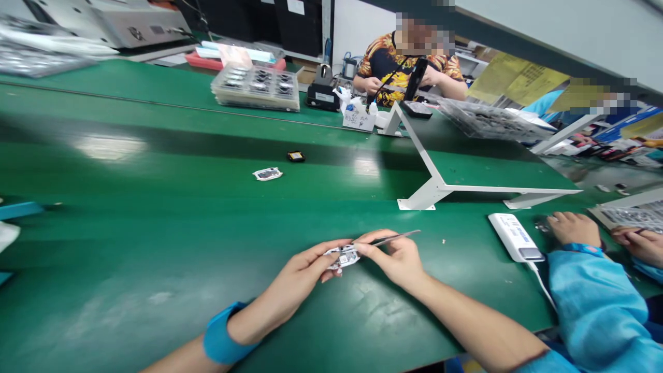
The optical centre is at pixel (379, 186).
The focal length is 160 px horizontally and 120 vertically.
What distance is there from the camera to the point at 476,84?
1.643 ft

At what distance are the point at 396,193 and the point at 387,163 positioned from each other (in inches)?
5.98

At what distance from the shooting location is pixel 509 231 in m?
0.398

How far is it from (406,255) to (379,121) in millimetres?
615

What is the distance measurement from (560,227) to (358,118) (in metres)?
0.733

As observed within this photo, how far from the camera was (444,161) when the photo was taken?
0.342 meters

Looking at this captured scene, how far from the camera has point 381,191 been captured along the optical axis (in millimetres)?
429

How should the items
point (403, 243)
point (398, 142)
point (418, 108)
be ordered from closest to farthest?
point (403, 243) < point (418, 108) < point (398, 142)

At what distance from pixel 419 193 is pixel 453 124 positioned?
363 mm

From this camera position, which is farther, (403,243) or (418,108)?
(418,108)

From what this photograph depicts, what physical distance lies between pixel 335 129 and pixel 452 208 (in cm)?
51.1

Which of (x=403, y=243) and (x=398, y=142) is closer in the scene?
(x=403, y=243)

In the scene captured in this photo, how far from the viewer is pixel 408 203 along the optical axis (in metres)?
0.397

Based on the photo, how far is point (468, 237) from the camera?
0.387m

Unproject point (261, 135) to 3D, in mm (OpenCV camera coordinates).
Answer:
(-336, -192, 468)

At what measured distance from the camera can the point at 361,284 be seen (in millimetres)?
270

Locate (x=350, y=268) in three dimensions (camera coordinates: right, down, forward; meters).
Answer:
(-0.050, 0.185, 0.280)

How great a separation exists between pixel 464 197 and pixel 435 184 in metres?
0.220

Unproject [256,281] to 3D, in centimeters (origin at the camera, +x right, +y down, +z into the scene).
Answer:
(-17.9, 18.3, 23.8)

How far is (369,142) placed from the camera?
0.582 metres

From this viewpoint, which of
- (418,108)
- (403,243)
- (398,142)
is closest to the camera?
(403,243)

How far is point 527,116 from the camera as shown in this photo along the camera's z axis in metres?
0.733
